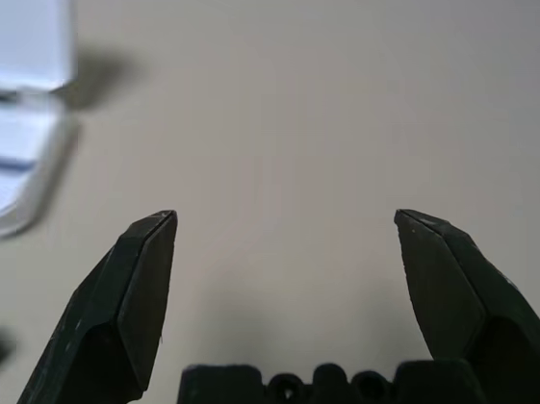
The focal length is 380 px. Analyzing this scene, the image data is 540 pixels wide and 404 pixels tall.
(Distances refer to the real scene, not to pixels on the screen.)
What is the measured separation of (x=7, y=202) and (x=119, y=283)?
14.8 centimetres

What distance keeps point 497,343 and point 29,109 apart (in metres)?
0.251

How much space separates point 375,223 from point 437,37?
0.225 meters

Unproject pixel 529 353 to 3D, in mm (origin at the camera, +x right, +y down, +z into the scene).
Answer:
(47, 27, 70)

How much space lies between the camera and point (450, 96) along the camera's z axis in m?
0.297

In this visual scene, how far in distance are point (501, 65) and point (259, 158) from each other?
0.815 ft

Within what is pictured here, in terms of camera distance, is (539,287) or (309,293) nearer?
(309,293)

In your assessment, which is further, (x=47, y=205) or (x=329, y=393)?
(x=47, y=205)

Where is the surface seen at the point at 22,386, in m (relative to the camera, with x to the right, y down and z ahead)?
(-0.099, 0.074, 0.148)

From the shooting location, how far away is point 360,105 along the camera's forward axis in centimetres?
27.5

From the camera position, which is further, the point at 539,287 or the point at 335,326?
the point at 539,287

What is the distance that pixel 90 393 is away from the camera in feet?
0.228

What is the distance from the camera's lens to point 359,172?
23.8 centimetres

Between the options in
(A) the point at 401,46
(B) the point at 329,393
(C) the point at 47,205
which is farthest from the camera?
(A) the point at 401,46

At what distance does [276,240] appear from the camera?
0.663ft

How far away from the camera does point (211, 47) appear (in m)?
0.287

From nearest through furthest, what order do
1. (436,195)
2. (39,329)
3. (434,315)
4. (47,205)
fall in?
(434,315)
(39,329)
(47,205)
(436,195)

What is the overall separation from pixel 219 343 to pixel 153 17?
0.841 feet

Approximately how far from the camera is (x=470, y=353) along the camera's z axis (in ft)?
0.267

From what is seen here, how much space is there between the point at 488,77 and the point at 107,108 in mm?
300

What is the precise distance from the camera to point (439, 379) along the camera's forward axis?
61 millimetres

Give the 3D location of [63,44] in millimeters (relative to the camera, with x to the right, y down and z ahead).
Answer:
(-119, -90, 212)

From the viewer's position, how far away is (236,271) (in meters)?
0.189
